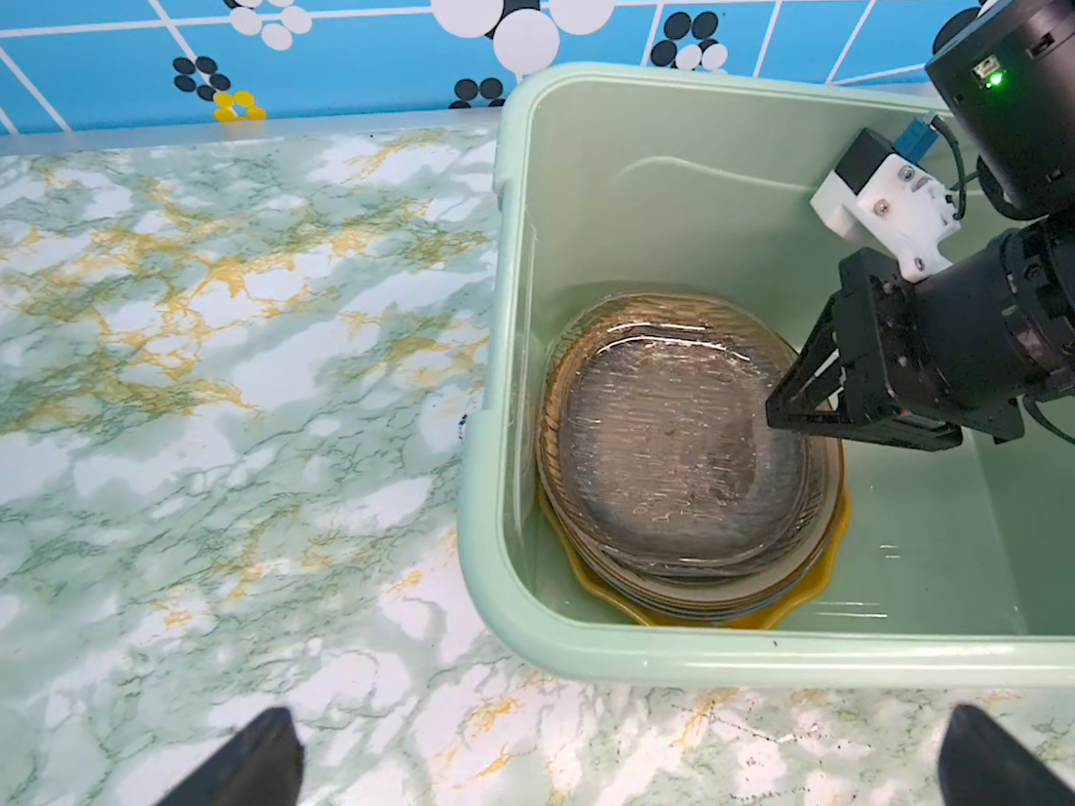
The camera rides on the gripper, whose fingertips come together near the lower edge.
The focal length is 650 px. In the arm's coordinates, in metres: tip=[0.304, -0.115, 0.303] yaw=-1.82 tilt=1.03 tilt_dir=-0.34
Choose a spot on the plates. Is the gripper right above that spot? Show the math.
Plates: at (682, 450)
Where the gripper would land: (524, 784)
Offset right in the image ≈ 0.083 m
Offset up in the image ≈ 0.162 m
Image right, in the arm's axes = (cos(yaw), sin(yaw)) = (cos(-1.82), sin(-1.82)) = (-0.247, -0.969)
Image up, in the arm's axes = (-sin(yaw), cos(yaw)) = (0.969, -0.247)
Move = offset right * image right + offset up * image up = 0.083 * (-0.247, -0.969) + 0.162 * (0.969, -0.247) = (0.136, -0.120) m
Goal = tip + move = (0.304, -0.115) + (0.136, -0.120) = (0.440, -0.235) m
Length of the move = sqrt(0.136^2 + (-0.120)^2) = 0.181 m
Lined up (within 0.02 m)? 0.181 >= 0.02, so no
